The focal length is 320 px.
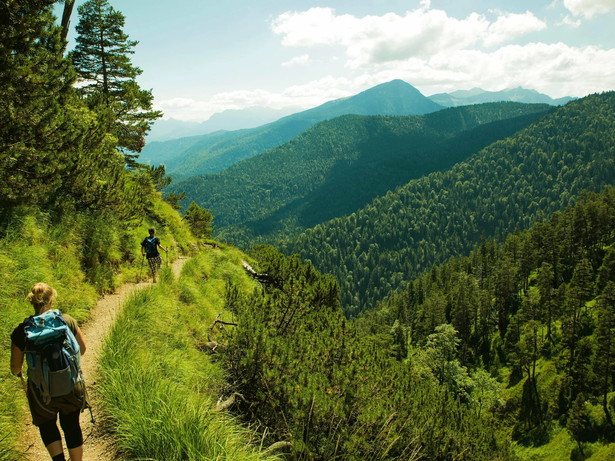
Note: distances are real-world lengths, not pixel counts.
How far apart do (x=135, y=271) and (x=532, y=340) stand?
72658mm

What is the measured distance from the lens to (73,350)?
325cm

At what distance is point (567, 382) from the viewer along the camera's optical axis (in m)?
53.8

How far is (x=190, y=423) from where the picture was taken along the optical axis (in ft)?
11.2

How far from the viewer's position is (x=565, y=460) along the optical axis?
47299mm

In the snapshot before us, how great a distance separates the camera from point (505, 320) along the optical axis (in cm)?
7483

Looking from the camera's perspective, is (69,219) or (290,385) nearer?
(290,385)

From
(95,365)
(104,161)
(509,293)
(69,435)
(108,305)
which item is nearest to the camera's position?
(69,435)

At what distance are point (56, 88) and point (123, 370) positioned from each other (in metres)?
4.58

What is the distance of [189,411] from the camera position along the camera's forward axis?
3.65 m

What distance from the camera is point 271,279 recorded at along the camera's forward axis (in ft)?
40.5

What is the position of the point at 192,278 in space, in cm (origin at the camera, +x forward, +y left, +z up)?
(993, 366, -151)

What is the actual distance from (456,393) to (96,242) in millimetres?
62800

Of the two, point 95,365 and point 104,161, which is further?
point 104,161

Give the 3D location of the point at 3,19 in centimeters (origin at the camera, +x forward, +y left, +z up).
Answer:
(408, 406, 282)

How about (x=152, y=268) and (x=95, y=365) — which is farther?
(x=152, y=268)

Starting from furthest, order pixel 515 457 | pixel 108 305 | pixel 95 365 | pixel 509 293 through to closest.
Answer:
pixel 509 293 → pixel 515 457 → pixel 108 305 → pixel 95 365

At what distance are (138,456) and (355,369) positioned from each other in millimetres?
4589

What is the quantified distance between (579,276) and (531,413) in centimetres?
2977

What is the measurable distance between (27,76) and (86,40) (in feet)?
50.0

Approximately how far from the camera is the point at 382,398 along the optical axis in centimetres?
709

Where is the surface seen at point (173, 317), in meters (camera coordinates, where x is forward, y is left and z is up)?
(6.69, 2.89, -1.87)

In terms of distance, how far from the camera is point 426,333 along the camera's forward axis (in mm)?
79703
